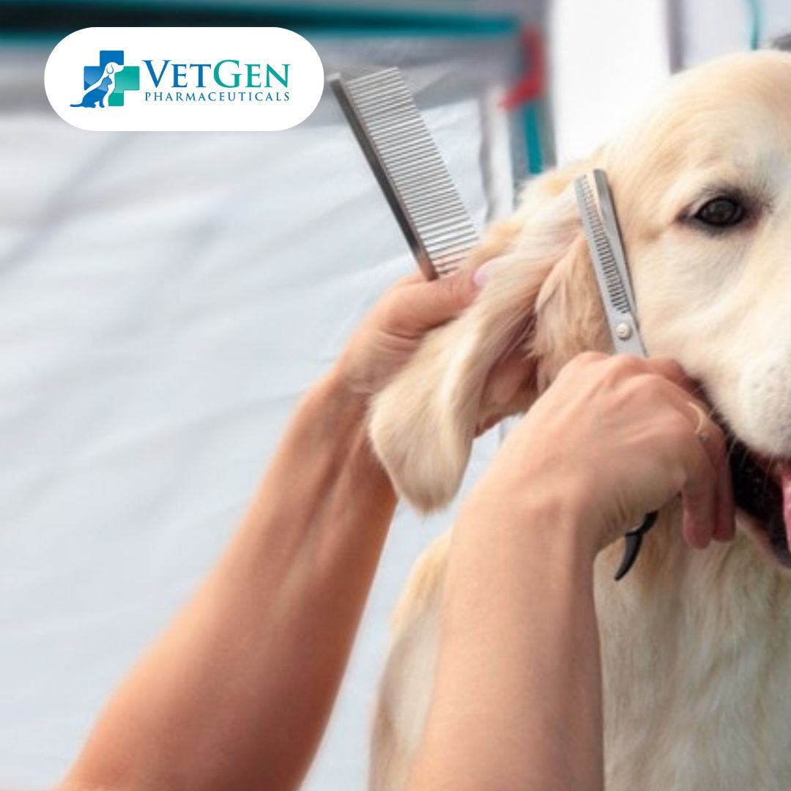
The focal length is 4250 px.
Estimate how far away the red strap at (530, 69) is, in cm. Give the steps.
Opposite edges: (536, 26), (513, 110)
Actual size parallel to the image plane ≈ 4.0 cm
Size in the image = sqrt((536 - 513)^2 + (110 - 26)^2) = 87 px
Depth = focal length * actual size / size in the image = 4250 * 4.0 / 87 = 195.4 cm
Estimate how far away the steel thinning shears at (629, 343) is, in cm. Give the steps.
Opposite edges: (593, 170), (634, 565)
Actual size parallel to the image plane ≈ 15.1 cm
Size in the image = sqrt((634 - 593)^2 + (565 - 170)^2) = 397 px
Depth = focal length * actual size / size in the image = 4250 * 15.1 / 397 = 161.6 cm
